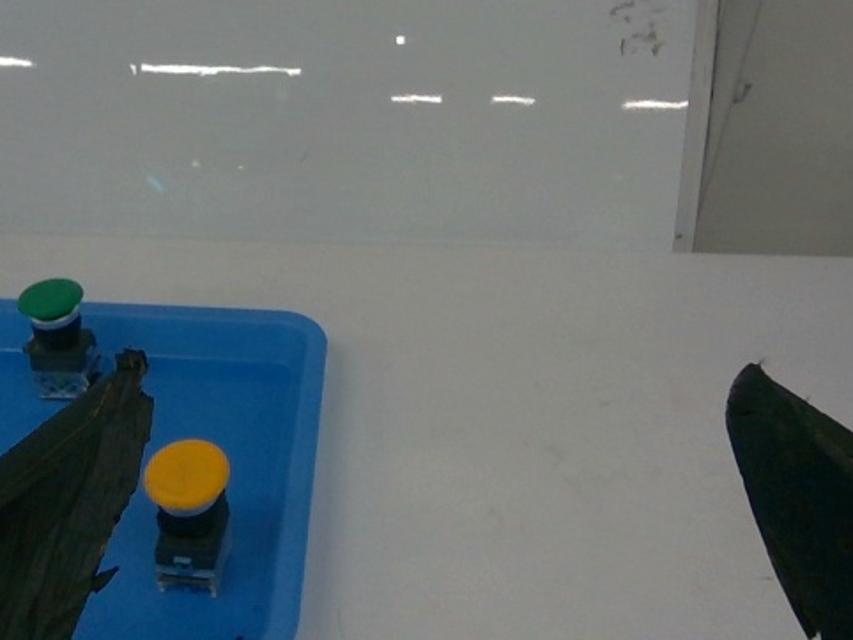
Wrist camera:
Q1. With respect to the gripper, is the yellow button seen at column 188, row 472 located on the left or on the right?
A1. Left.

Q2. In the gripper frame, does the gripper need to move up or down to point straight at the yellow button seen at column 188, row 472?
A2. Down.

